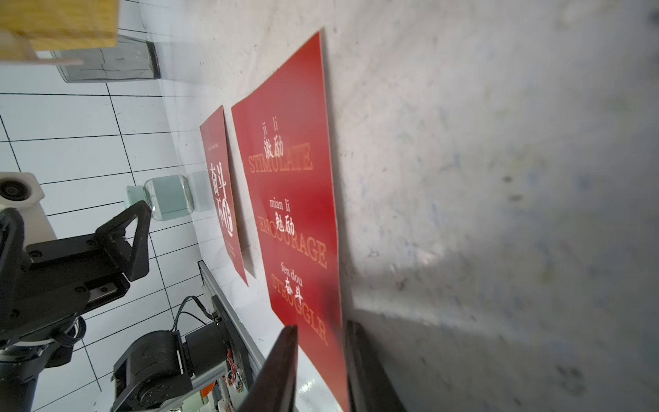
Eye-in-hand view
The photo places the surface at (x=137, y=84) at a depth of 554 mm.
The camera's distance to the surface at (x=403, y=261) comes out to 67 mm.
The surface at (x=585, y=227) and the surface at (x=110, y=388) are 520 mm apart.
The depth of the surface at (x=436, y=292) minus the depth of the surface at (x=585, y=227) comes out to 23 mm.
